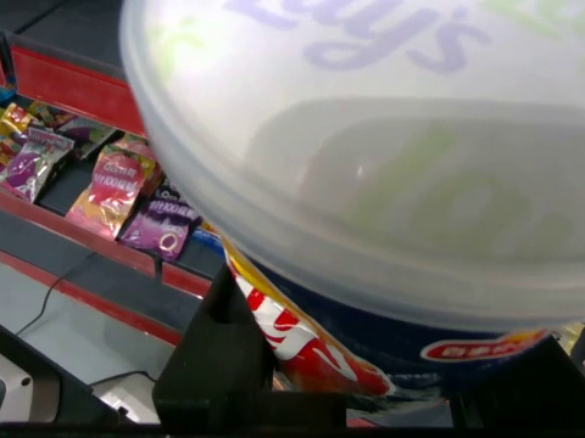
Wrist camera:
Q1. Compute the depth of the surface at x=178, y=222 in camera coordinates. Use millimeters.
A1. 707mm

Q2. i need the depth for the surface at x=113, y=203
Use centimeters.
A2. 72.9cm

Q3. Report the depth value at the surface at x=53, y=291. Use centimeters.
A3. 114.3cm

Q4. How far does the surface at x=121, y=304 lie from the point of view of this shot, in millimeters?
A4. 1068mm

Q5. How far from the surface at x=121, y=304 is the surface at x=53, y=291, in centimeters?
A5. 22.8cm

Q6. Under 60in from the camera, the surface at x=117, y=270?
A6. yes

